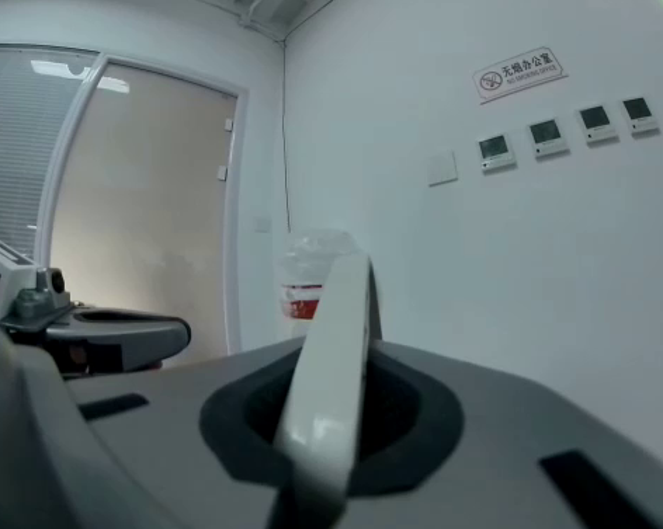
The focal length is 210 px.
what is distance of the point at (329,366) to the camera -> 7.4 centimetres
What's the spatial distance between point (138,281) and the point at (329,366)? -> 120.9 centimetres
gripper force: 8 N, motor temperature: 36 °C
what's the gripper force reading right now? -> 8 N
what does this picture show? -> it's a wide view from a robot's gripper camera of a white-walled room corner with a frosted door, a no smoking sign and a row of wall panels.
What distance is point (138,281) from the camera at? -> 83.5 centimetres
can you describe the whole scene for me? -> the lower part is filled by grey and black gripper hardware with a pale upright piece in the middle. behind it are white walls with a no smoking sign, four small panels with dark screens and a blank plate. on the left there's a pale door in a white frame, a window with blinds and another grey and black device.
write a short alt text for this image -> a grey and black robot gripper in front of a white office wall with a no smoking sign.
